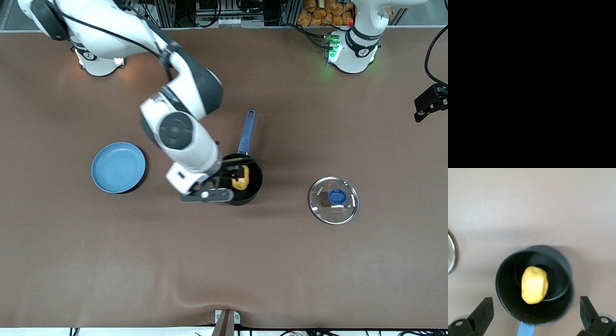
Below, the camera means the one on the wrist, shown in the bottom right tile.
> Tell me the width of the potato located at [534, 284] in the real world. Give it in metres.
0.07 m
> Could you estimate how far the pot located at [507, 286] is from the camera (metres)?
0.36 m
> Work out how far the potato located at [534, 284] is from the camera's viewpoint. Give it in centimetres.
32 cm
